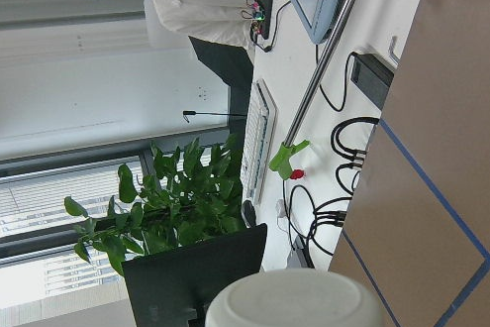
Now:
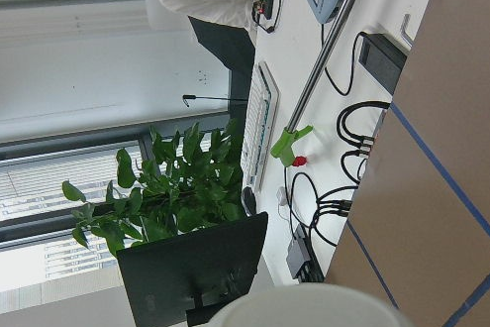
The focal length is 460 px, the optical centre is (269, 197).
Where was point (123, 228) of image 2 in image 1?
[124, 242]
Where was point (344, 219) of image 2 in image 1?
[340, 229]
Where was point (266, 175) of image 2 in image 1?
[265, 189]
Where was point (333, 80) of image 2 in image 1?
[327, 97]
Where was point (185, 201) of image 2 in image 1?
[186, 215]
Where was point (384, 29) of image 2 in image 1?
[374, 49]
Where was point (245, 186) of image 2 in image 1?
[244, 199]
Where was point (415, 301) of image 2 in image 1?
[406, 305]
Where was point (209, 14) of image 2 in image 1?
[208, 34]
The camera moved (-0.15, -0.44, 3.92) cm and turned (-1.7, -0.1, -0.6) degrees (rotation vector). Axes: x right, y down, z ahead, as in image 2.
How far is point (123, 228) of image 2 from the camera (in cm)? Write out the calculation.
Same point in image 1: (124, 242)
Lens distortion: small
Corrected for the turn = (124, 242) rotated by (1.7, 0.1, 0.6) degrees = (125, 227)
Parallax in x = 125 - 123 = 2 px, too small to triangulate
Estimated depth ≈ 292.0 cm
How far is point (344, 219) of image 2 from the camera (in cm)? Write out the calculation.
Same point in image 1: (340, 229)
Lens distortion: small
Corrected for the turn = (340, 229) rotated by (1.7, 0.1, 0.6) degrees = (340, 216)
Parallax in x = 340 - 344 = -4 px, too small to triangulate
Estimated depth ≈ 89.9 cm
